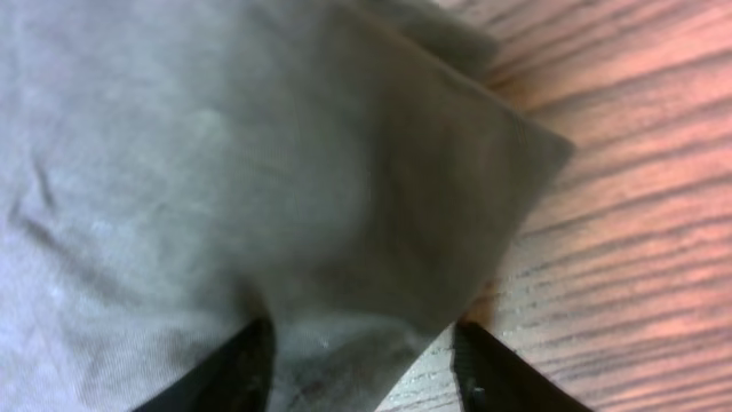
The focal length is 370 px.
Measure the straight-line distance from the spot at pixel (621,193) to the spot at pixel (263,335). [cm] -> 9.0
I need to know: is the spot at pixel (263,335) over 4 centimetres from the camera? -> yep
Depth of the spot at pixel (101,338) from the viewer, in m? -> 0.108
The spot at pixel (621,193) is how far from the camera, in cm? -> 8.4
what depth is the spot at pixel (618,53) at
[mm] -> 75
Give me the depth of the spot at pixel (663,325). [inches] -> 3.7
